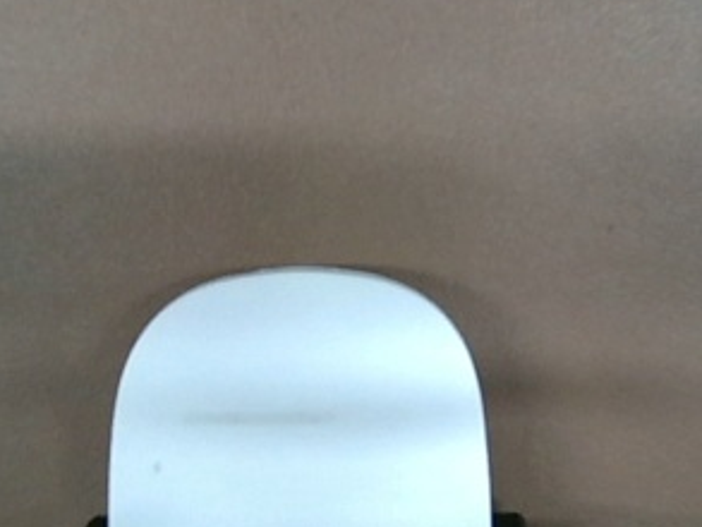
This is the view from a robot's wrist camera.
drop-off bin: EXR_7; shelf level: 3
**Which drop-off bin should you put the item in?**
EXR_7

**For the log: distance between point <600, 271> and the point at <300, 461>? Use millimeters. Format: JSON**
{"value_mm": 57}

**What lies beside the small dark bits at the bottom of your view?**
The white piece with the rounded end is between them, in front of the brown surface.

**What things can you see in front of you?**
I can see a smooth white object with a rounded end, a plain brown surface, and small dark bits at the bottom edge.

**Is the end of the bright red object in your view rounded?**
It is rounded, but the object is white, not red.

